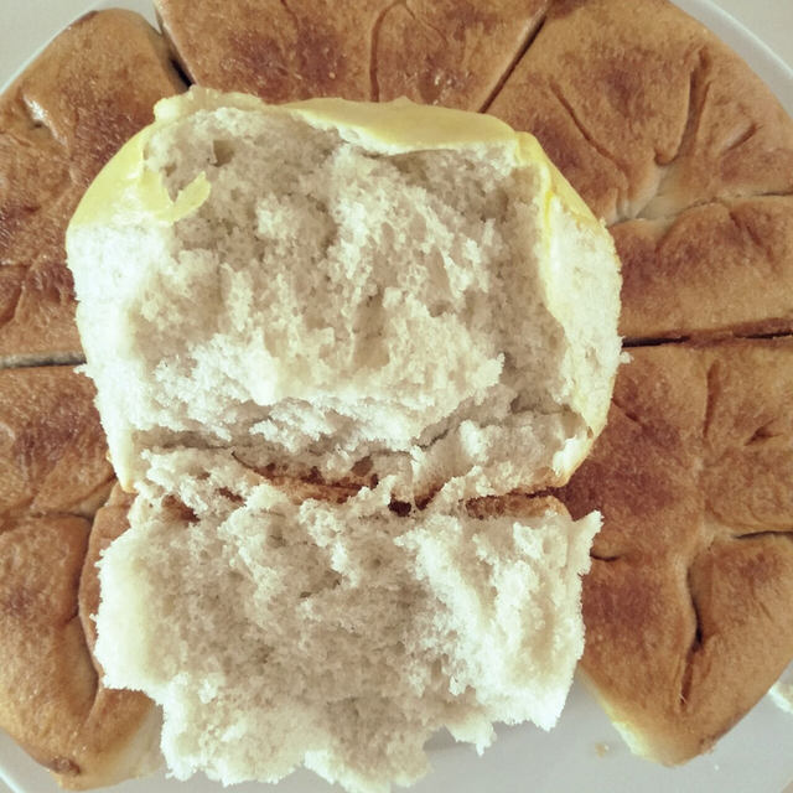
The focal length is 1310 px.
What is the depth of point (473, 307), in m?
0.228
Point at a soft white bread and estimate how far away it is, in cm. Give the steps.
Pixel: (346, 296)
Opposite edges: (67, 248), (617, 337)
Apparent size = √((617 - 67)² + (337 - 248)²) = 557 px
Actual size ≈ 9.5 cm
Depth = focal length × actual size / apparent size = 1310 × 9.5 / 557 = 22.3 cm
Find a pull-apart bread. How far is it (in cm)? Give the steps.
Pixel: (320, 395)
Opposite edges: (335, 103), (350, 787)
Apparent size = √((350 - 335)² + (787 - 103)²) = 684 px
Actual size ≈ 12.0 cm
Depth = focal length × actual size / apparent size = 1310 × 12.0 / 684 = 23.0 cm
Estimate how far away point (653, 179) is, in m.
0.270
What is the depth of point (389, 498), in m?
0.234
